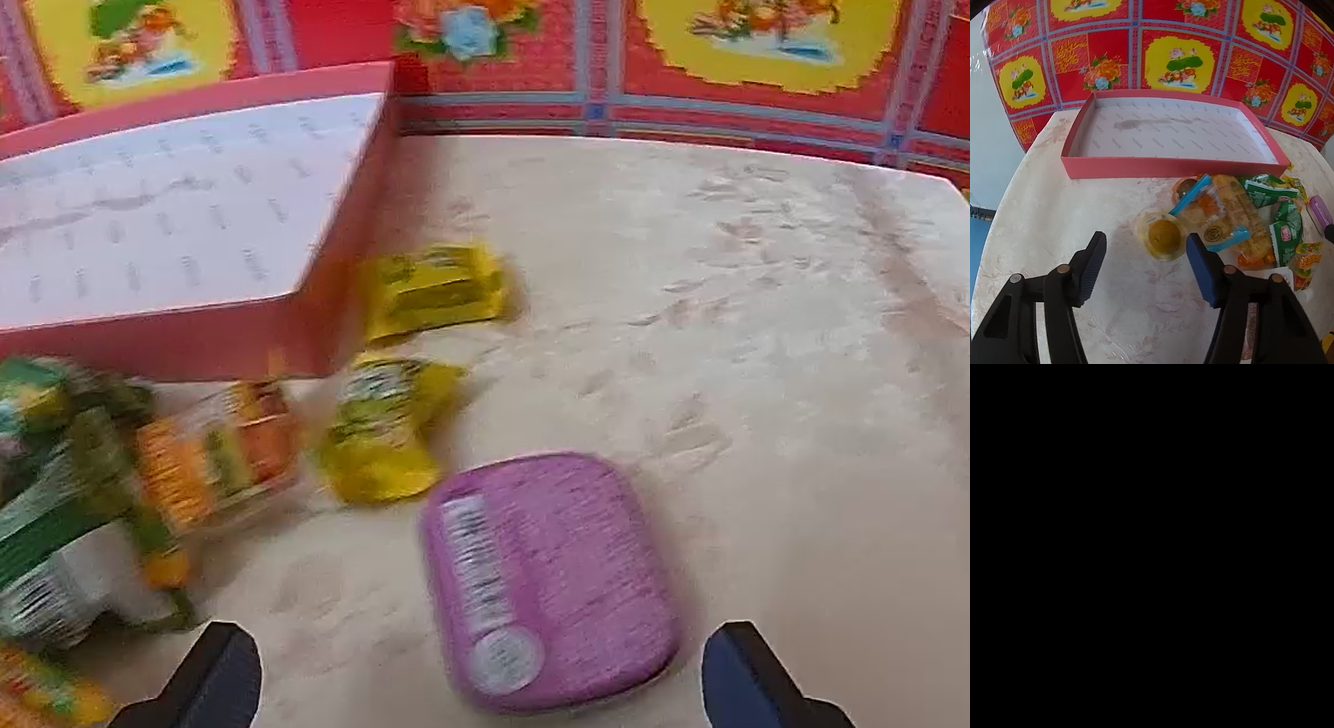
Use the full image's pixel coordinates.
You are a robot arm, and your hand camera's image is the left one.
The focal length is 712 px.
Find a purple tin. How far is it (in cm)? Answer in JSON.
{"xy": [552, 582], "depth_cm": 13.8}
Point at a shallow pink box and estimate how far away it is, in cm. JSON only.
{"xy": [100, 349], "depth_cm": 19.4}
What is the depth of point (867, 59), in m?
0.246
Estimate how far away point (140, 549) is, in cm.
14.9
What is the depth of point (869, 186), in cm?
26.3
